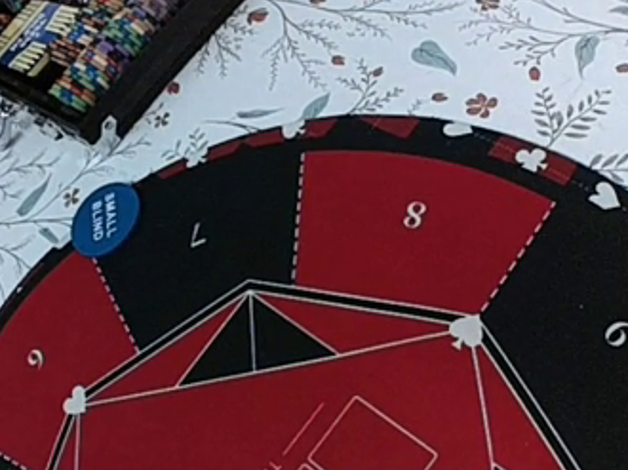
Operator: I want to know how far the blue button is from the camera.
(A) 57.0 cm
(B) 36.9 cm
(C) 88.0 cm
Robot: (B)
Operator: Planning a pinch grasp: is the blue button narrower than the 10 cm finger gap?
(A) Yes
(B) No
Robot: (A)
